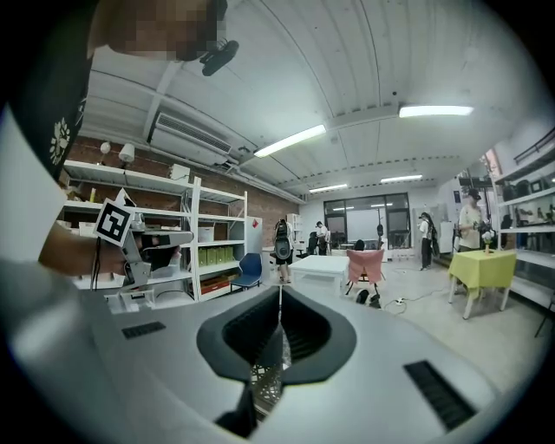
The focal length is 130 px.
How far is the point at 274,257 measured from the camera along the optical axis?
3242mm

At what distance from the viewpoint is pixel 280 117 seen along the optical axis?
5.511ft

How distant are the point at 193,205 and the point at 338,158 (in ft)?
10.28

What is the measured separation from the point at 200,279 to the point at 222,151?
2337 mm

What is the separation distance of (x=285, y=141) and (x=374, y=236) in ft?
15.50

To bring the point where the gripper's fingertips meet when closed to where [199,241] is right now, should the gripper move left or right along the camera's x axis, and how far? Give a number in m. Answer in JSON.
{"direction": "left", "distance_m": 1.237}

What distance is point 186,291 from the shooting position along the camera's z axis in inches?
72.41

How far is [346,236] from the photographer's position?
4.84m

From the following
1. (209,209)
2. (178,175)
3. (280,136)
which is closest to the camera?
(178,175)

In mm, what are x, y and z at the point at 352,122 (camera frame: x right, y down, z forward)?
(1016, -1416, 1449)

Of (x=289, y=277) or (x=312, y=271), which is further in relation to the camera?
(x=289, y=277)

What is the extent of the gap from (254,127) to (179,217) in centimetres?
198.6

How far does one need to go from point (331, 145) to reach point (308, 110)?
1013 mm

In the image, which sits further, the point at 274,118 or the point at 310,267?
the point at 274,118

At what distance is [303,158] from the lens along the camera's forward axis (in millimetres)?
2888

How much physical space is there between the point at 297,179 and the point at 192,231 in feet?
11.08

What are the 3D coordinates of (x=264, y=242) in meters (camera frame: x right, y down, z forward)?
(-0.501, 0.598, 3.891)

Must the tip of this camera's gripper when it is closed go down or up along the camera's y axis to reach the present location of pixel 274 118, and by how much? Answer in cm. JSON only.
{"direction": "up", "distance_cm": 165.6}

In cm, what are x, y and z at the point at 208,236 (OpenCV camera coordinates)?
(-114.6, 21.9, 192.0)

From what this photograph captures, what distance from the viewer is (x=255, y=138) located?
214.4 cm

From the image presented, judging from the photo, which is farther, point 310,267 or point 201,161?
point 201,161

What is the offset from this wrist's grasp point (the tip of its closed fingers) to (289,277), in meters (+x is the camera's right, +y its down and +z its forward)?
(0.212, 1.282, 2.901)

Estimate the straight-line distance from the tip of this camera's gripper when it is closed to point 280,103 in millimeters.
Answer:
2136

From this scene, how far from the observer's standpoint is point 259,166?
320.2 centimetres

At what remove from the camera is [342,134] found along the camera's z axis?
1.99m

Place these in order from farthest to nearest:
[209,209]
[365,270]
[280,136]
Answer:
[209,209], [280,136], [365,270]

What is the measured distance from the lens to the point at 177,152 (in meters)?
1.78
